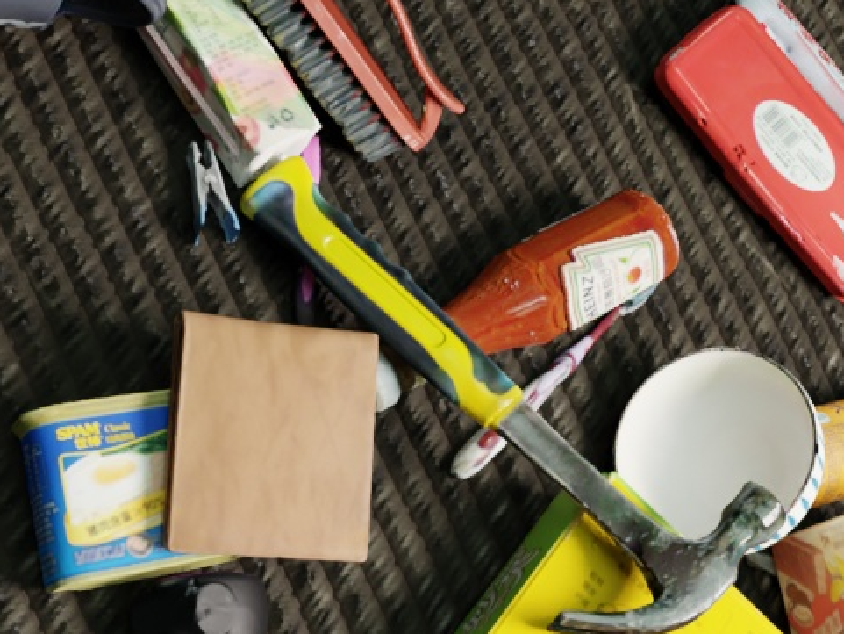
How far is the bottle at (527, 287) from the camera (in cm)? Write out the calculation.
Opposite edges: (377, 376), (674, 226)
Actual size ≈ 18.6 cm
Size in pixels = sqrt((674 - 377)^2 + (376 - 226)^2) = 333 px
Focal length ≈ 1610 px
Distance from the camera = focal length * actual size / size in pixels = 1610 * 18.6 / 333 = 89.9 cm
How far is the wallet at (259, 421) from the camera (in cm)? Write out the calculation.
Opposite edges: (272, 322), (272, 558)
Actual size ≈ 11.3 cm
Size in pixels = 558 - 322 = 236 px
Distance from the camera = focal length * actual size / size in pixels = 1610 * 11.3 / 236 = 77.1 cm
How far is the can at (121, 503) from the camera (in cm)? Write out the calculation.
Opposite edges: (104, 397), (138, 580)
Actual size ≈ 8.9 cm
Size in pixels = sqrt((138 - 104)^2 + (580 - 397)^2) = 186 px
Distance from the camera = focal length * actual size / size in pixels = 1610 * 8.9 / 186 = 77.0 cm
